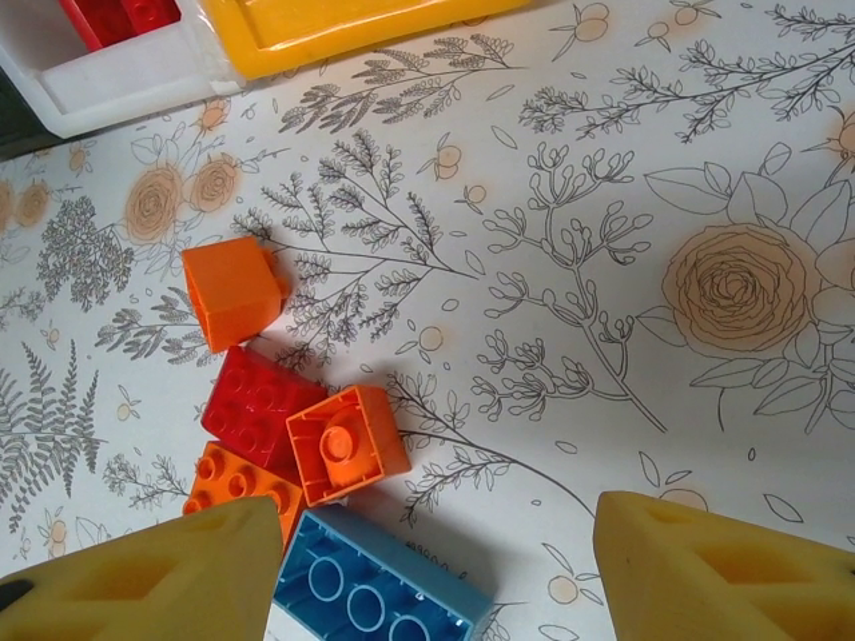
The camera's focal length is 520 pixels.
<question>If you index the photo as a matrix with rows counted from the top, does the blue lego seen at (352, 584) sit in a later row than the orange lego seen at (345, 440)?</question>
<answer>Yes.</answer>
<question>If a waterline drawn on the image rose steadily from its bottom edge, which of the blue lego seen at (352, 584) or the orange brick seen at (227, 477) would it reach last?</question>
<answer>The orange brick.</answer>
